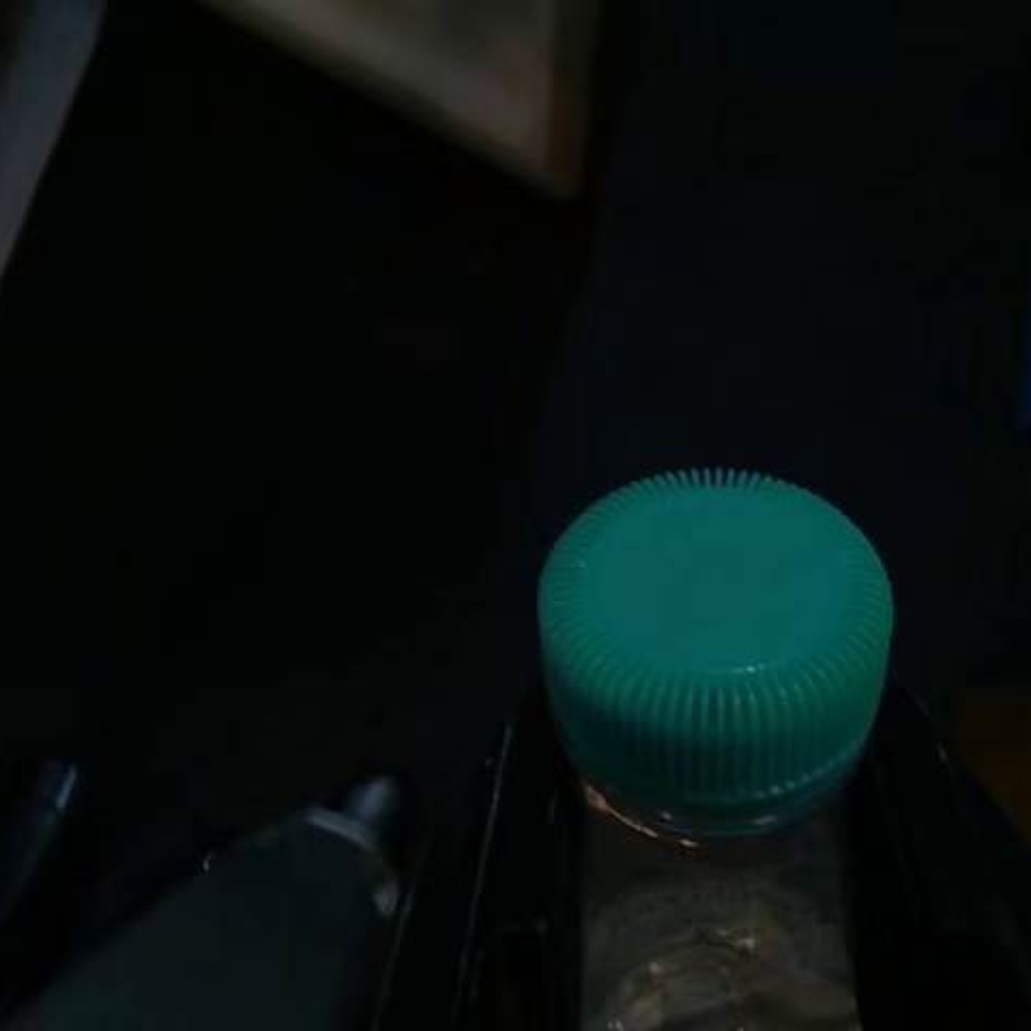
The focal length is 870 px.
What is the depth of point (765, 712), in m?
0.064
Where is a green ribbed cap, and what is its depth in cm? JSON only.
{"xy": [716, 611], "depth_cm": 6.9}
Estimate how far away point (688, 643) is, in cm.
6.7
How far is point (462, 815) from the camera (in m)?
0.078
